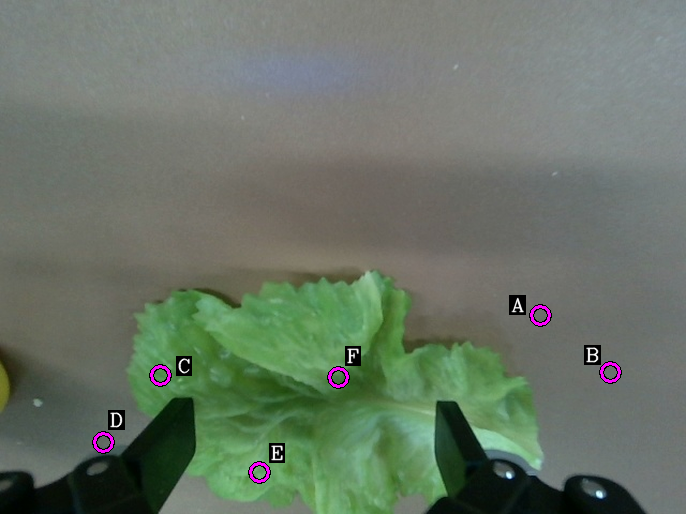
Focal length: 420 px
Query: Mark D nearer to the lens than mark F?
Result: no
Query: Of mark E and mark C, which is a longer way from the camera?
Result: The more distant is mark E.
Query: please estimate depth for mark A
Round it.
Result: I'd estimate 16 centimetres.
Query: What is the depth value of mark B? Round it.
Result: I'd estimate 17 centimetres.
